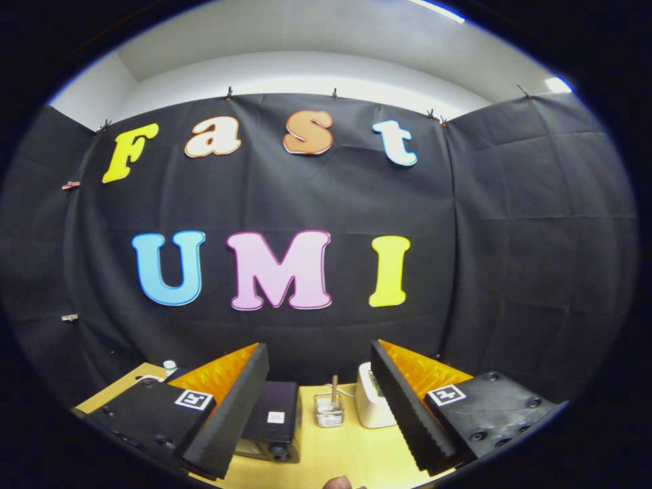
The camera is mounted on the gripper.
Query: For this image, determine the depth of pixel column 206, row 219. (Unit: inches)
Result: About 29.5 in.
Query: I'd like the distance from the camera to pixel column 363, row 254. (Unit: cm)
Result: About 85.0 cm.
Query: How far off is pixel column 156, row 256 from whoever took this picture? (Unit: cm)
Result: About 70.1 cm.
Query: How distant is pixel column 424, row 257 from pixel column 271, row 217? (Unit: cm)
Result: About 65.9 cm.
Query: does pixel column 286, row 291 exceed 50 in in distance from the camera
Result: No.
